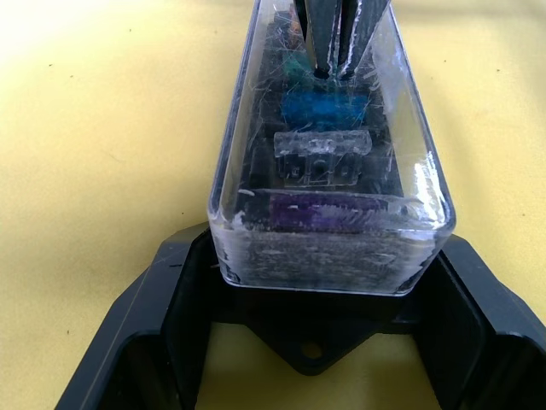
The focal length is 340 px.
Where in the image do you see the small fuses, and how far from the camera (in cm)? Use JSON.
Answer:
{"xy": [322, 108], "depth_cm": 7.5}

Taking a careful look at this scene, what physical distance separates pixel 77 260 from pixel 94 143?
4.5 cm

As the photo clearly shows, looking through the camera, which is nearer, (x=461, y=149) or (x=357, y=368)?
(x=357, y=368)

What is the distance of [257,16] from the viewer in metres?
0.096

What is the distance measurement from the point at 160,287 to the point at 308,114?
4.7 cm

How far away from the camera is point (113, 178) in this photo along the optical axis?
4.36 inches

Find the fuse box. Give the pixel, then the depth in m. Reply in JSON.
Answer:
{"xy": [320, 248], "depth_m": 0.059}

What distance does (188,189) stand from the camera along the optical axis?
0.107 m

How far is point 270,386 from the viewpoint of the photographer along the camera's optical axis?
8.1 cm

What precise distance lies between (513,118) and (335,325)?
0.366 ft

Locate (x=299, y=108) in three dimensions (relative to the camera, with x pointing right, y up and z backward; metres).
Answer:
(0.006, 0.021, -0.075)

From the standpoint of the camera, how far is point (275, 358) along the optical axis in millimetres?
83

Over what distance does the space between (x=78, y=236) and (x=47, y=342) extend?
0.030 metres

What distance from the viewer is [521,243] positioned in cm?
9.7

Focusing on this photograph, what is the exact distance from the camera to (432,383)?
2.78 inches

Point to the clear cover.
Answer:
(328, 163)

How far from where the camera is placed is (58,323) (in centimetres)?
8.5

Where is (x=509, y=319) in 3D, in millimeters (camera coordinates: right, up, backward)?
(41, -20, -58)

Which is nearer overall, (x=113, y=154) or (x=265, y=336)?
(x=265, y=336)
